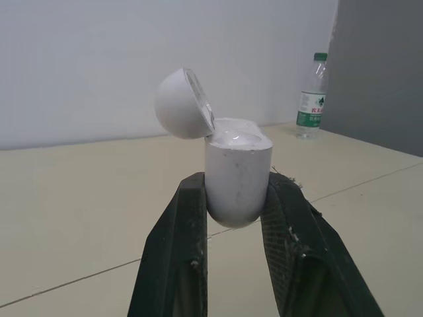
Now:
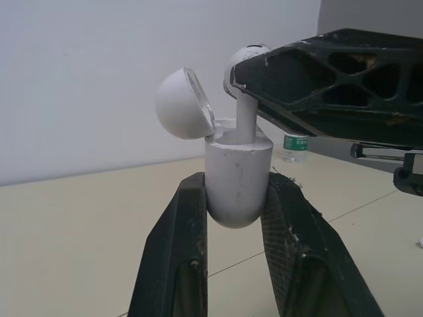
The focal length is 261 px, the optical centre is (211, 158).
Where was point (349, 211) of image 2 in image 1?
[359, 184]
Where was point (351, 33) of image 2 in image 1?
moved
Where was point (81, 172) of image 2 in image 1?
[101, 140]
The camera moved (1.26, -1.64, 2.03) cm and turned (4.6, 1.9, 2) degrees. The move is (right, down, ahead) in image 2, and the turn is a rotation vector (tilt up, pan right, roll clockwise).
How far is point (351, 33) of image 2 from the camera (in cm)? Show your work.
Same point in image 1: it moved, so can't triangulate
Depth: about 6.6 cm
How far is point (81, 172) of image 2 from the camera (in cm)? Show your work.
Same point in image 1: (101, 140)
Lens distortion: small
Without the rotation = (101, 140) rotated by (-4.6, -1.9, -2) degrees = (91, 165)
Shift in x = 91 - 81 = 10 px
Pixels from centre = 91 - 211 = -120 px
Depth = (focal length * move right - pixels from centre * move ahead) / shift = (261 * 1.26 - (-120) * 2.03) / 10 = (328.86 - (-243.6)) / 10 = 572.46 / 10 = 57.2 cm
